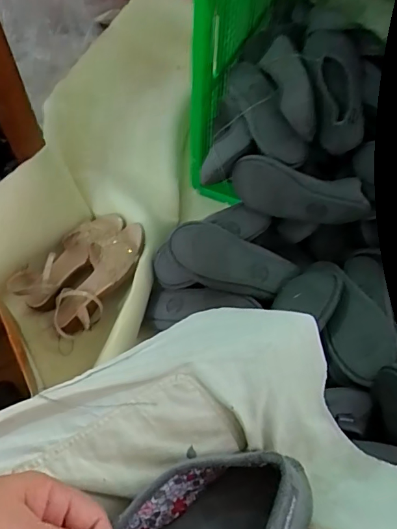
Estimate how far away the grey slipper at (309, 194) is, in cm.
78.0
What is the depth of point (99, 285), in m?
0.824
